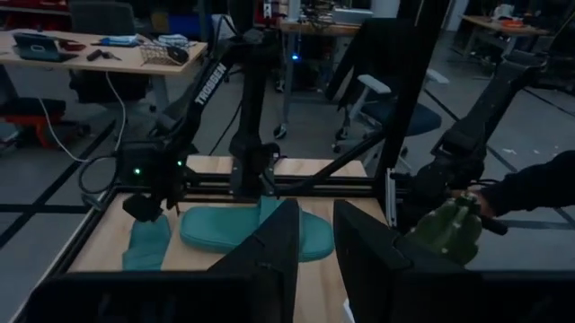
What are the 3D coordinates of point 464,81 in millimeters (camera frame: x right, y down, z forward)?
(2514, -1192, 4141)

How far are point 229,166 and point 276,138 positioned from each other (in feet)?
5.906

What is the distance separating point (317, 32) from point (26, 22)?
3212 millimetres

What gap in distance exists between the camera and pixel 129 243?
622mm

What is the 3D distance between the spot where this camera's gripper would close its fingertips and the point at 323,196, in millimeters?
736

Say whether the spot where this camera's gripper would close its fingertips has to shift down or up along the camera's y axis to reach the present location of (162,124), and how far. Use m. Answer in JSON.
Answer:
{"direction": "up", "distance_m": 0.096}

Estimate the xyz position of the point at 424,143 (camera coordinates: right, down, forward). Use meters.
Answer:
(1.237, -0.191, 2.648)

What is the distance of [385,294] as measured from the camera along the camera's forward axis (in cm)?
6.2

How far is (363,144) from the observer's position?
76.1 cm

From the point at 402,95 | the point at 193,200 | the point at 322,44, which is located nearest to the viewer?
the point at 402,95

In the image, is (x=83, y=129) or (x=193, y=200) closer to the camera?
(x=193, y=200)

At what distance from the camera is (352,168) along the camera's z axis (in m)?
0.956

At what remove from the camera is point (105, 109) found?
295.1cm

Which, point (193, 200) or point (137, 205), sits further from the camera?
point (193, 200)

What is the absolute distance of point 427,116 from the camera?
6.924 feet

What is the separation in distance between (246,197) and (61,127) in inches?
96.96

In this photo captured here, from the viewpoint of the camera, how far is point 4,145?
7.418 feet

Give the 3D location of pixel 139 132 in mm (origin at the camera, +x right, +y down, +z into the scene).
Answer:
(-1343, -285, 2596)

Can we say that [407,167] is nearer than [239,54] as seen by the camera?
No

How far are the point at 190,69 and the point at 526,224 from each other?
102.20 inches

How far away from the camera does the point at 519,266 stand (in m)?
1.734

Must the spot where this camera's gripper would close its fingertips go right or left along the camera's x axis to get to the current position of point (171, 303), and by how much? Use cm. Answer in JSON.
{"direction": "left", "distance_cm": 2.5}

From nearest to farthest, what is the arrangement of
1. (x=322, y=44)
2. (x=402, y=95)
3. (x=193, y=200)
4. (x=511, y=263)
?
1. (x=402, y=95)
2. (x=193, y=200)
3. (x=511, y=263)
4. (x=322, y=44)

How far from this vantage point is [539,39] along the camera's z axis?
368.8cm

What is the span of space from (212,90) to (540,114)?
14.420 feet

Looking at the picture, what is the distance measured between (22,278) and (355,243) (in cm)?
200.9

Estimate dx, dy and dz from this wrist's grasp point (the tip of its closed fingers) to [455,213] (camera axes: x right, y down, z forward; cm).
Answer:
(16.4, 3.2, 19.2)
